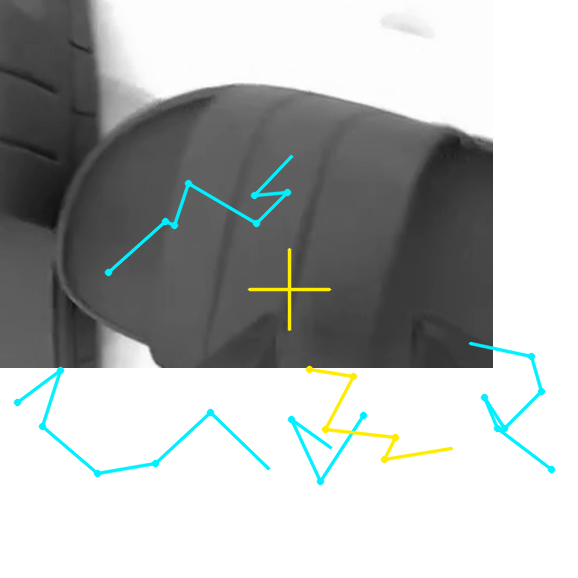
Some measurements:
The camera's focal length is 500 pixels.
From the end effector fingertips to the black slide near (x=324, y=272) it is 0.6 inches.
